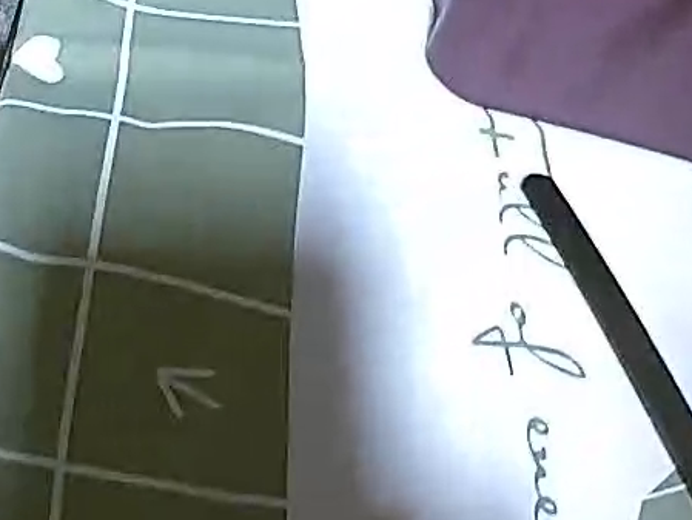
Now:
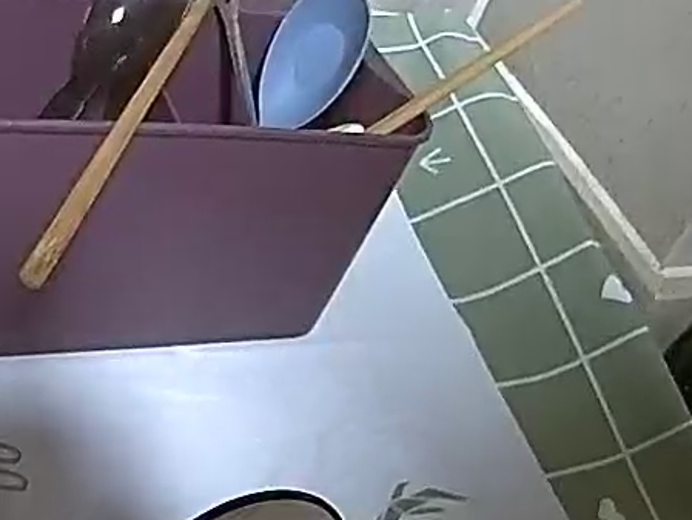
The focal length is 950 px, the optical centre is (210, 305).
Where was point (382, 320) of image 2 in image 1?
out of view
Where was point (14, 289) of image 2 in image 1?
[613, 50]
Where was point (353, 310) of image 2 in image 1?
out of view
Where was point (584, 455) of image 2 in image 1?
out of view
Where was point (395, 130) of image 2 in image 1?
out of view
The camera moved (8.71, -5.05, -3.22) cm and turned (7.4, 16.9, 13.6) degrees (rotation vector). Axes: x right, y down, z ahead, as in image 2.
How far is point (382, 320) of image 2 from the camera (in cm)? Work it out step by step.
Same point in image 1: out of view, so can't triangulate
Depth ≈ 41.3 cm
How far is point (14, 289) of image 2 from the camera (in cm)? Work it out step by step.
Same point in image 1: (613, 50)
Lens distortion: too large to triangulate
Depth ≈ 31.2 cm
